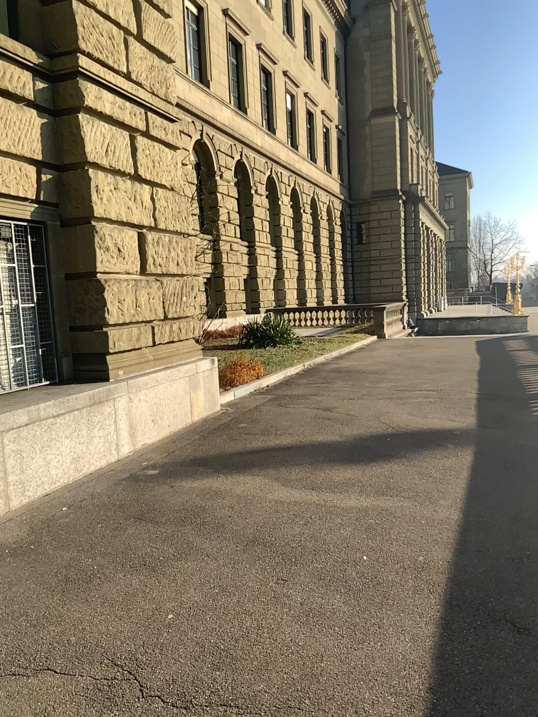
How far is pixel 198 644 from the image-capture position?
2.60 metres

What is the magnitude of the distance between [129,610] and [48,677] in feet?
1.72

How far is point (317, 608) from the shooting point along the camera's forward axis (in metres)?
2.89

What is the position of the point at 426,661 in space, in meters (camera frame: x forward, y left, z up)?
(2.47, -0.66, -1.29)

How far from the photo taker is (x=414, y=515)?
3992 millimetres

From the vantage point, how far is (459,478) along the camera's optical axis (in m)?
4.66

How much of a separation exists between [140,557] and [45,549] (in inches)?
24.0

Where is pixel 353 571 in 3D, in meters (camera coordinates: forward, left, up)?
(3.25, -0.46, -1.20)

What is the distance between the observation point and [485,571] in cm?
324

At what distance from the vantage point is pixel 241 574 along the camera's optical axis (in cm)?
323

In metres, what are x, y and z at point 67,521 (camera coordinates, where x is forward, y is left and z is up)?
(3.97, 1.34, -1.14)

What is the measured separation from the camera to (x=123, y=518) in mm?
4004

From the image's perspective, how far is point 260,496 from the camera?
4.37m

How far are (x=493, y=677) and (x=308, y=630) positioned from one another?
79cm

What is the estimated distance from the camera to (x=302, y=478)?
470 centimetres
